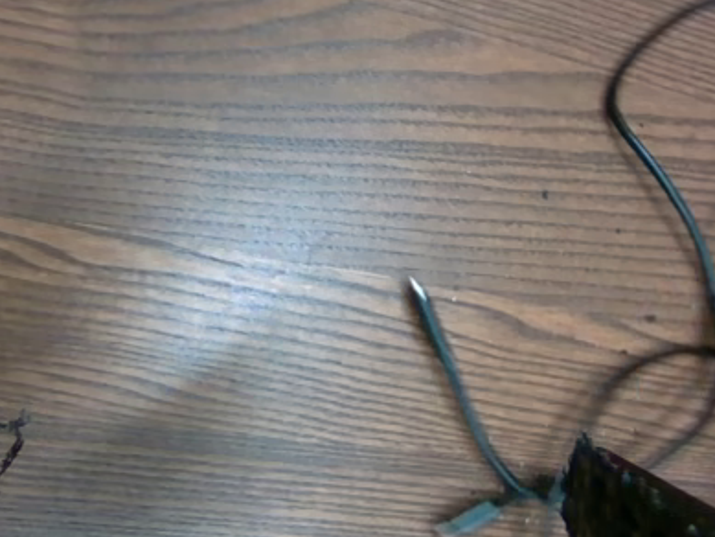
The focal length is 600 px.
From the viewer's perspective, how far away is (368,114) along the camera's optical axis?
0.263 m

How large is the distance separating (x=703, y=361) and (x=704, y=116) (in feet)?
0.414

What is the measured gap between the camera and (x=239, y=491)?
23.4cm

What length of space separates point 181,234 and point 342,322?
7.6cm

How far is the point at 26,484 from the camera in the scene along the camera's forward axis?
0.676 feet

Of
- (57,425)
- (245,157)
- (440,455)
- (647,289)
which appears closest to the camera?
(57,425)

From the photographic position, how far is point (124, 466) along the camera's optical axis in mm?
219

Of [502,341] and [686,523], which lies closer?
[686,523]

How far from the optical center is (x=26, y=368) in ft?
0.682

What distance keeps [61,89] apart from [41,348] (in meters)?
0.100

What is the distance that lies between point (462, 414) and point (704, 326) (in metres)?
0.143

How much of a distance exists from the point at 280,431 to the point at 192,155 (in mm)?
117

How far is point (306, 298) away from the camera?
0.813ft

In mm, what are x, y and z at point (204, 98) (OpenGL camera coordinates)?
(-62, 69, -237)

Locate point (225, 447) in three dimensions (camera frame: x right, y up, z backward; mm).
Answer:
(-53, -71, -233)

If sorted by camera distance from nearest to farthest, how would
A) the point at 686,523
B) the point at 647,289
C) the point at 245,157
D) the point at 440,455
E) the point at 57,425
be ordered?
1. the point at 686,523
2. the point at 57,425
3. the point at 245,157
4. the point at 440,455
5. the point at 647,289

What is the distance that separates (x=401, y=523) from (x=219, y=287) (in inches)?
4.98

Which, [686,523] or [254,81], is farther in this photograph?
[254,81]

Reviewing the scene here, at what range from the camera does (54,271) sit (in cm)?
21.3

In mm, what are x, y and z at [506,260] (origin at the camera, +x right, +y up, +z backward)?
(67, 4, -284)

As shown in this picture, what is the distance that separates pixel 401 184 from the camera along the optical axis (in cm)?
26.7

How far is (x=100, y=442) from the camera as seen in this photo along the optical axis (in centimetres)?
21.6

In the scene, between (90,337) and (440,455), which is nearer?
(90,337)
